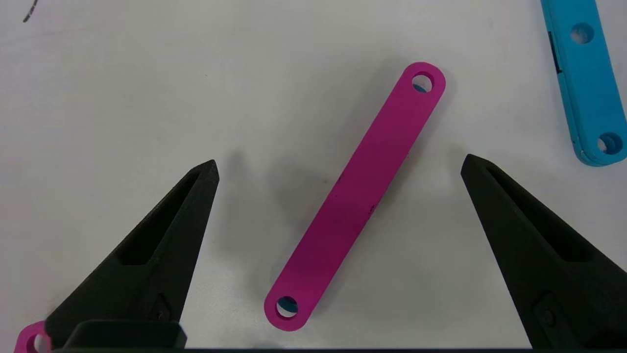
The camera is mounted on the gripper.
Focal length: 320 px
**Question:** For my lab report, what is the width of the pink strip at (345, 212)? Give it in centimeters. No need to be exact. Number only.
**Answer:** 2

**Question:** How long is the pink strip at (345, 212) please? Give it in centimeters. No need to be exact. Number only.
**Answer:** 13

